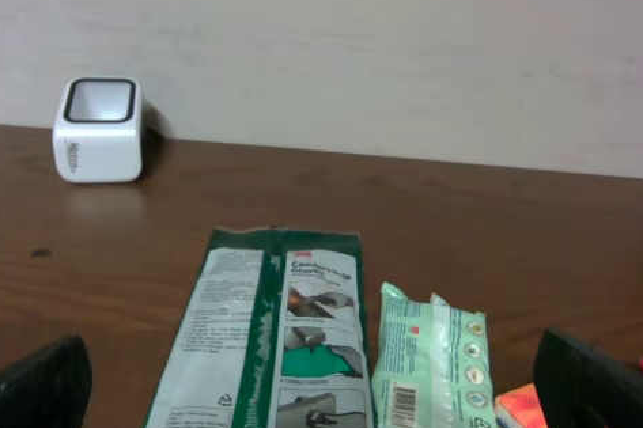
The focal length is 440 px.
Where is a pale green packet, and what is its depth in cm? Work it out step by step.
Location: (432, 377)
Opposite edges: (375, 370), (488, 370)
Size in the image = 488 − 375 = 113 px
Physical size ≈ 7.7 cm
Depth = focal length × physical size ÷ size in the image = 440 × 7.7 ÷ 113 = 30.0 cm
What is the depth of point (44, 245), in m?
0.39
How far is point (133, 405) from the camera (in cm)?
26.5
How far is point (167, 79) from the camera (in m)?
0.57
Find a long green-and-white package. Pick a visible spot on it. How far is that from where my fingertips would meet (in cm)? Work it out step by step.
Where the fingertips would meet: pixel (304, 373), depth ≈ 9.5 cm
Long green-and-white package: pixel (263, 394), depth ≈ 26.0 cm
Ahead = object depth − fingertip depth = 26.0 − 9.5 = 16.5 cm
Right of the fingertips ≈ -2.5 cm
Down from the fingertips ≈ 7.4 cm
Total distance = √(ahead² + right² + down²) = √(16.5² + (-2.5)² + 7.4²) = 18.3 cm
